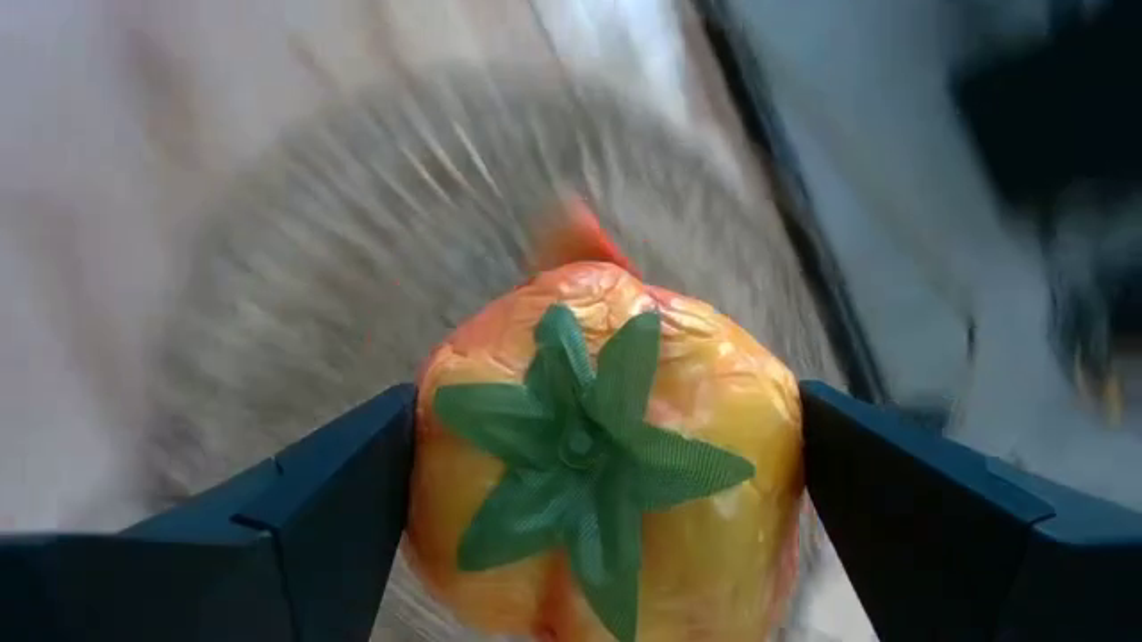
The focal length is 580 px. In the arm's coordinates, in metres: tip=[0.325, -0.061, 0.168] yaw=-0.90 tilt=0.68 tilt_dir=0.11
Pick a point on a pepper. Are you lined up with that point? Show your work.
Pepper: at (605, 448)
Where the gripper would land if lowered vertically: (625, 420)
Offset right in the image ≈ -0.013 m
Offset up in the image ≈ -0.005 m
Image right, in the arm's axes = (cos(yaw), sin(yaw)) = (cos(-0.90), sin(-0.90)) = (0.622, -0.783)
Image up, in the arm's axes = (-sin(yaw), cos(yaw)) = (0.783, 0.622)
Move = offset right * image right + offset up * image up = -0.013 * (0.622, -0.783) + (-0.005) * (0.783, 0.622) = (-0.012, 0.007) m
New position = tip + move = (0.325, -0.061) + (-0.012, 0.007) = (0.313, -0.054) m
Length of the move = sqrt((-0.012)^2 + 0.007^2) = 0.014 m
Lined up (within 0.02 m)? 0.014 < 0.02, so yes
